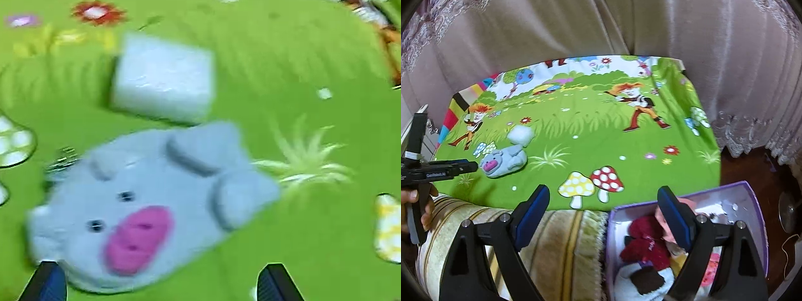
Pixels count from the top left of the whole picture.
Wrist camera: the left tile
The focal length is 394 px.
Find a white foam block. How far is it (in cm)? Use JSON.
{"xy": [163, 80], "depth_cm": 22.3}
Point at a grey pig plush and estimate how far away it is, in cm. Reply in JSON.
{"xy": [148, 210], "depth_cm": 17.6}
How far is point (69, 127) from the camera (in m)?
0.222
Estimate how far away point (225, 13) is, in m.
0.317
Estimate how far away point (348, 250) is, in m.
0.226
